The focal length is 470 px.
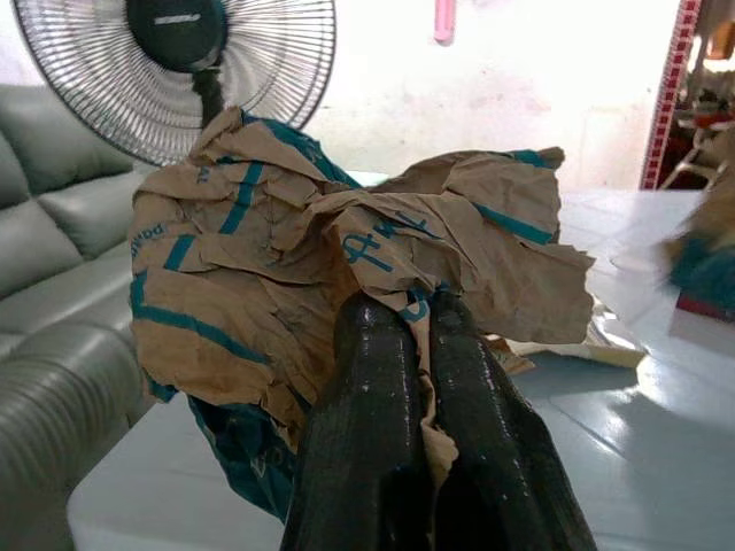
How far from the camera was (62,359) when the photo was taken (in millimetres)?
864

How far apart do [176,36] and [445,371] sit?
2.253 feet

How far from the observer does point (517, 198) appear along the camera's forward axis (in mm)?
122

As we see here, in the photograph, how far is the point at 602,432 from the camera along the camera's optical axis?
0.838ft

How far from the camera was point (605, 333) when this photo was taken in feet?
1.036

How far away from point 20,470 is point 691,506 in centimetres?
90.1

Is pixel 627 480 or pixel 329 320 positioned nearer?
pixel 329 320

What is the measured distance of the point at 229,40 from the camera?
2.097ft

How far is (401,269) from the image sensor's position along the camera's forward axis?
9.5cm

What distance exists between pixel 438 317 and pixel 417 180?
0.185ft

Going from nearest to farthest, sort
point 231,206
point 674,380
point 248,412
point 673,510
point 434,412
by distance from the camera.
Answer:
point 434,412, point 248,412, point 231,206, point 673,510, point 674,380

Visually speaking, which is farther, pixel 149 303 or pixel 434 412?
pixel 149 303

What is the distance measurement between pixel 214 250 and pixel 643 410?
0.266m

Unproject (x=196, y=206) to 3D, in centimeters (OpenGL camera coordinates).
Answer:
(-4.9, 1.9, -13.2)

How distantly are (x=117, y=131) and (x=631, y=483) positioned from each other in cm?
75.0

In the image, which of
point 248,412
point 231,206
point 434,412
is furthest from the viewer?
point 231,206

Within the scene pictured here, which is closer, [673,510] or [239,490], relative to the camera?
[239,490]

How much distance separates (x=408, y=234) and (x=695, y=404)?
0.269 m

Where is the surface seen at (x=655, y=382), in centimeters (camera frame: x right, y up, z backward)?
(18.4, -7.0, -29.7)

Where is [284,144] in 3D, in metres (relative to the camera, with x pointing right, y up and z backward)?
(-0.025, 0.039, -0.137)

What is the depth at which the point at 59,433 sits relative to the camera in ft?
2.643

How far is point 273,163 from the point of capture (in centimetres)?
13.4

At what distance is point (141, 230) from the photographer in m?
0.125
